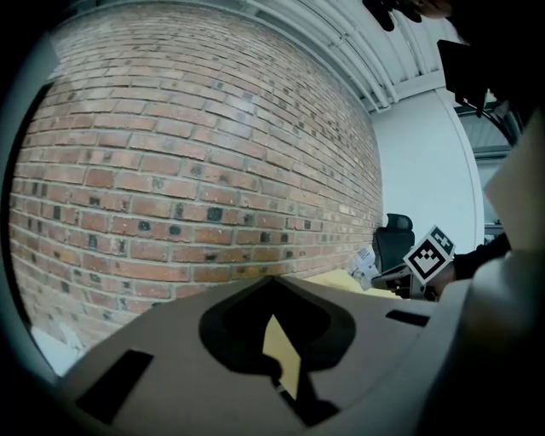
the wrapper at (366, 265)–the spot at (254, 164) distance (centimeters) = 46.0
depth of the wrapper at (366, 265) (centimeters) = 29.0
measured depth of the spot at (253, 194) (centimeters) = 41.6
